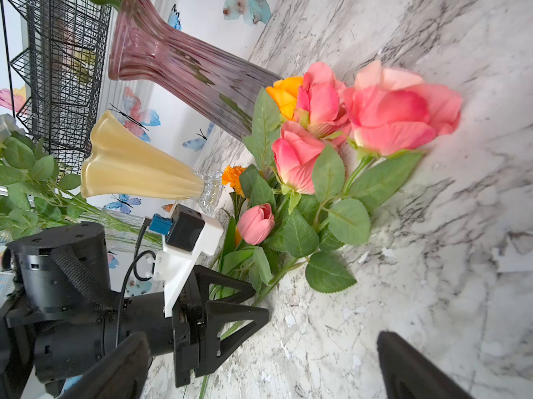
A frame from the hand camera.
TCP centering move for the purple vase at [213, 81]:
5.7cm left and 9.1cm up
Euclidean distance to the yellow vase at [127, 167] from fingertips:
38.5cm
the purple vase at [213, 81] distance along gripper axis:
26.9cm
